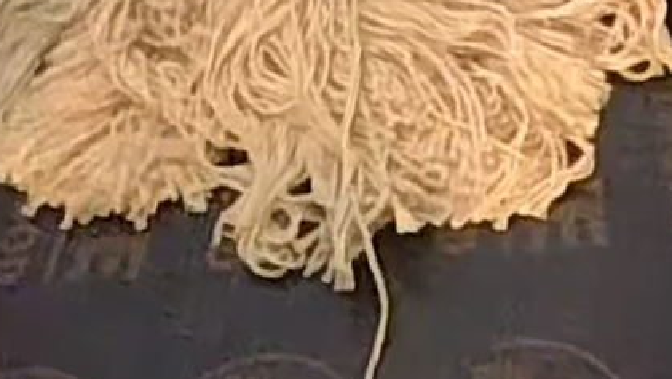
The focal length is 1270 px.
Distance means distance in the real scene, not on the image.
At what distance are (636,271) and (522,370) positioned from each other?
5.5 centimetres

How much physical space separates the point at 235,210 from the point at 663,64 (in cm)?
17.2

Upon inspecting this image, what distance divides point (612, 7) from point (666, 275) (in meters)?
0.131

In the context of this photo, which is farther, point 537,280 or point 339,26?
point 339,26

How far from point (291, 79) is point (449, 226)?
0.081 metres

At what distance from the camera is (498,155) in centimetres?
44.8

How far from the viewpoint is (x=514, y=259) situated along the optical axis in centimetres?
42.8

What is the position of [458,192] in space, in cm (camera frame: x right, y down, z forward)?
(4.3, 0.1, 44.4)

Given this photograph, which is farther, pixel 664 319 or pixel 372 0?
pixel 372 0

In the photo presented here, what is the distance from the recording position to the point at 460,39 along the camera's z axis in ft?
1.526

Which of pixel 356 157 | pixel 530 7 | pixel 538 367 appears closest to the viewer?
pixel 538 367

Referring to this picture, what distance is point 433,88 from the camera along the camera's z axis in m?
0.454

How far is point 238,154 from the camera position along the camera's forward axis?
475 millimetres

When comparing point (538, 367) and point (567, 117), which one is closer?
point (538, 367)

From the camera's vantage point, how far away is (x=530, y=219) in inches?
17.29

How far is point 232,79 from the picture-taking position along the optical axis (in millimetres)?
480

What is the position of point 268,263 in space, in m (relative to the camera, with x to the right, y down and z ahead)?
(-0.023, 0.025, 0.441)

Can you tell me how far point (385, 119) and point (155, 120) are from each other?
3.67 inches

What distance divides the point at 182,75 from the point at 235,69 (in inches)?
0.85

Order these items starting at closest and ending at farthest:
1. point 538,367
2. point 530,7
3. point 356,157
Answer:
point 538,367
point 356,157
point 530,7

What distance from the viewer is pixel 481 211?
44.4cm

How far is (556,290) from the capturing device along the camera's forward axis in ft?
1.365

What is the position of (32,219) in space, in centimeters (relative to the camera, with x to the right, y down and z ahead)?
(-11.3, 1.1, 48.2)
